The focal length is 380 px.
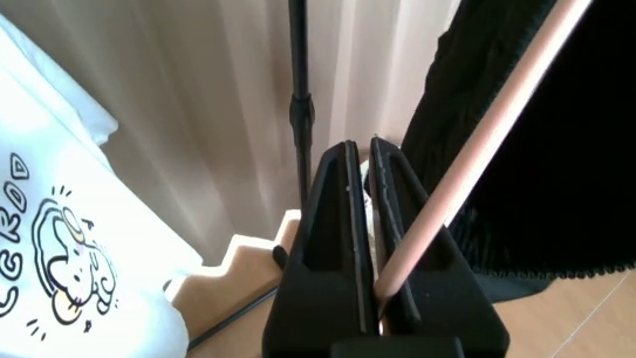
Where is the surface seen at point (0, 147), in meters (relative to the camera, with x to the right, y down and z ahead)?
(-0.325, -0.032, 0.402)

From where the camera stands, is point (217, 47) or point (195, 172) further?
point (195, 172)

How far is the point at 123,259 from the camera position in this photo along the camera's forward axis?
25.18 inches

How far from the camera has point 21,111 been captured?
1.403 ft

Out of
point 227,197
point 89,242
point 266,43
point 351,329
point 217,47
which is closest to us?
point 351,329

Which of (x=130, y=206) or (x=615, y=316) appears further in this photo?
(x=615, y=316)

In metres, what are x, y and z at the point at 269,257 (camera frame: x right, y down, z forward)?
(-0.147, 0.247, 1.215)

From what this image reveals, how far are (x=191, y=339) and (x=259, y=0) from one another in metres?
0.89

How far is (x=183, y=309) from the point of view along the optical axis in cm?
111.8

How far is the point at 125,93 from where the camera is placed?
0.62m

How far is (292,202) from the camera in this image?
121.6cm

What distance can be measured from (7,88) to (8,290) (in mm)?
207

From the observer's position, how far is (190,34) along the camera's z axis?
24.67 inches

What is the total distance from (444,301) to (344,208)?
37 mm

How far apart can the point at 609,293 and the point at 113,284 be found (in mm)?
1326

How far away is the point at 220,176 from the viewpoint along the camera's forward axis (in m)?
0.95

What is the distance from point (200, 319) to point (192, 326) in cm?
2.7

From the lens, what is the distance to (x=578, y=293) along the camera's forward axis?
1.13 meters

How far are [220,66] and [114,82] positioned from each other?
17.5cm

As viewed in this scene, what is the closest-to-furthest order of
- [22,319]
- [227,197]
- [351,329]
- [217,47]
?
1. [351,329]
2. [22,319]
3. [217,47]
4. [227,197]

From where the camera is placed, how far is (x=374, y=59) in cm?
93.0

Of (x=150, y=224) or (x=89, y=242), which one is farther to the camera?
(x=150, y=224)

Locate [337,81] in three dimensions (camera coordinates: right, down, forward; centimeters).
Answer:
(5.1, -23.8, 91.7)
